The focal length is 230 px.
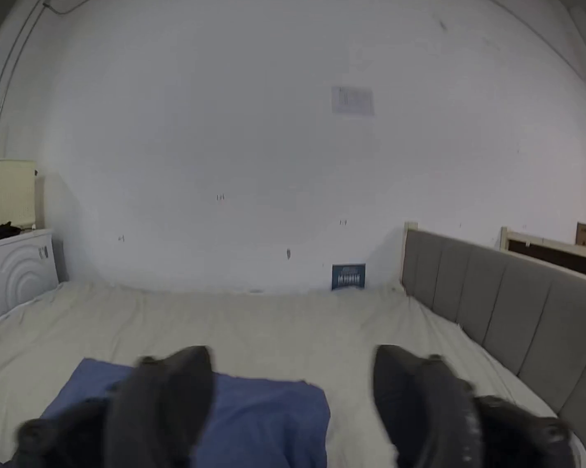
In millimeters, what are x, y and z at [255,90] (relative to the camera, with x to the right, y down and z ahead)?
(-194, -736, 1052)

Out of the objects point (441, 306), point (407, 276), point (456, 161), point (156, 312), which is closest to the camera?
point (441, 306)

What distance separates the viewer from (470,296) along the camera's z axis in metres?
0.556

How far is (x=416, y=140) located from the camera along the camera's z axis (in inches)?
43.32

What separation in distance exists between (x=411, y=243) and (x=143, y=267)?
4.654 ft

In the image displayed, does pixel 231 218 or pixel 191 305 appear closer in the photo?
pixel 191 305

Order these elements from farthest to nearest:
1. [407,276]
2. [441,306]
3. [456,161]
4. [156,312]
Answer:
[456,161]
[407,276]
[156,312]
[441,306]

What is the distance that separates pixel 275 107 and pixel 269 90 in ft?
0.338

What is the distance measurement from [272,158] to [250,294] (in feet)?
2.184

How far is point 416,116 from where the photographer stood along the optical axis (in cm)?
108.3

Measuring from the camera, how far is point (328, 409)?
0.372 meters

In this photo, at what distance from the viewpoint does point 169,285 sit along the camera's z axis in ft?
3.797

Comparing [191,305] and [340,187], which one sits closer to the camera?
[191,305]

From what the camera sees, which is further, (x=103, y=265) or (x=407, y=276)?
(x=103, y=265)

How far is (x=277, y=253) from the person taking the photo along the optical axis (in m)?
1.156

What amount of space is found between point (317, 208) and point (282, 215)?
0.557 ft

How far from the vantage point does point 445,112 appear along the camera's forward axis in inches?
42.38

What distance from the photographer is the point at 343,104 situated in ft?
3.522

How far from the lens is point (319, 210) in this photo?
1.139 metres

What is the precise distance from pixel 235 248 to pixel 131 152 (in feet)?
2.707

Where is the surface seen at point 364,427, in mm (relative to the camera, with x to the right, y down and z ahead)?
(139, 372, 335)

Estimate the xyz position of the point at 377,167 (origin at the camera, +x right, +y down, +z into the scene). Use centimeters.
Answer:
(42.8, -34.2, 111.8)

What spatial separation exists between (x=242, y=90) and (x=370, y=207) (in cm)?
89.5
